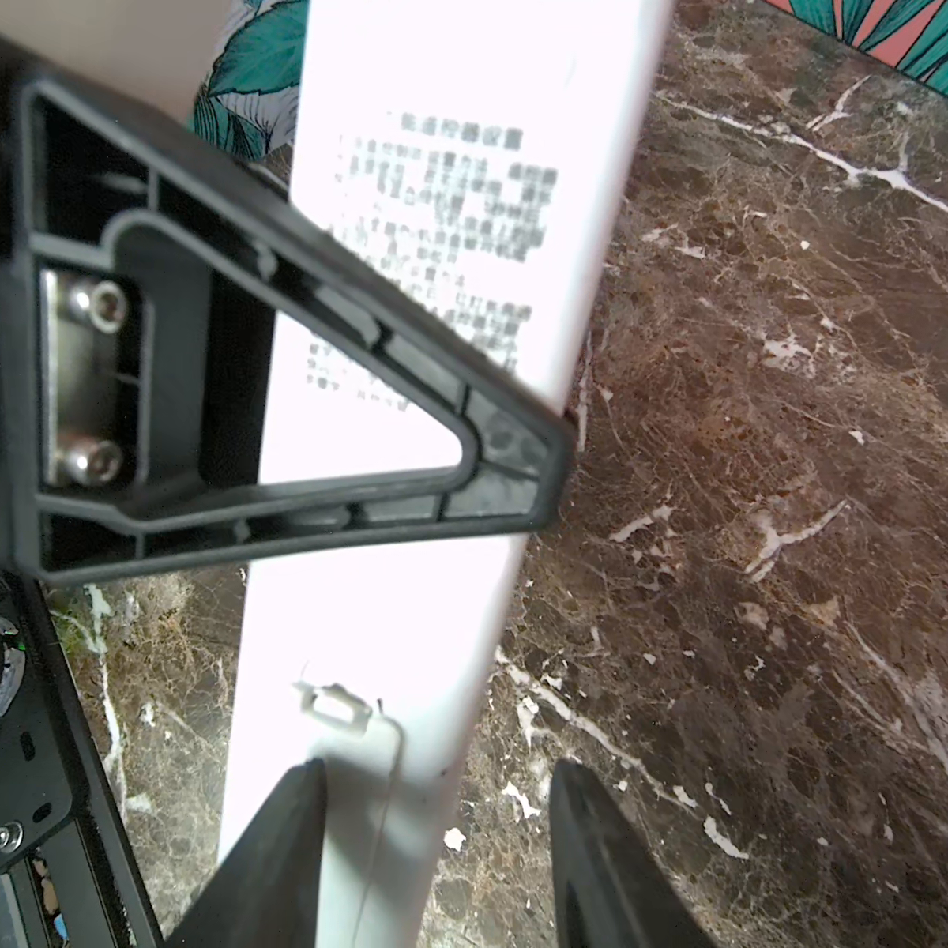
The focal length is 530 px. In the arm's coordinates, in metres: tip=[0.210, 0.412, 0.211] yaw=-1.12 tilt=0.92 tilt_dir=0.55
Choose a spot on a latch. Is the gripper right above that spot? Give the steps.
Latch: at (334, 705)
Where the gripper would land: (428, 795)
Error right in the picture ≈ -0.015 m
Error up in the picture ≈ 0.014 m
Picture right, in the arm's axes = (cos(yaw), sin(yaw)) = (cos(-1.12), sin(-1.12)) = (0.436, -0.900)
Picture up, in the arm's axes = (-sin(yaw), cos(yaw)) = (0.900, 0.436)
Move = error right · picture right + error up · picture up = -0.015 · (0.436, -0.900) + 0.014 · (0.900, 0.436) = (0.006, 0.020) m
Goal = tip + move = (0.210, 0.412) + (0.006, 0.020) = (0.216, 0.432) m
Length of the move = √(0.006² + 0.020²) = 0.021 m
Lined up (within 0.02 m)? 0.021 ≥ 0.02, so no
